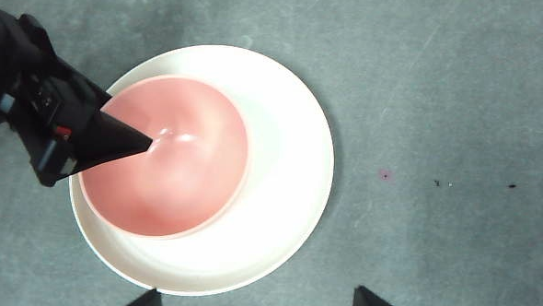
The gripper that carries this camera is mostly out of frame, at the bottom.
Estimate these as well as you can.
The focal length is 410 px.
From the lens, the salmon-pink bowl at <170, 158> is about three hundred forty-four millimetres away.
To be in line with the salmon-pink bowl at <170, 158>, the fingertips should slide seventy-one millimetres left.
The plate at <285, 158> lies to the gripper's right.
Along where the gripper points, the separation between its tips and the plate at <285, 158> is two hundred fourteen millimetres.
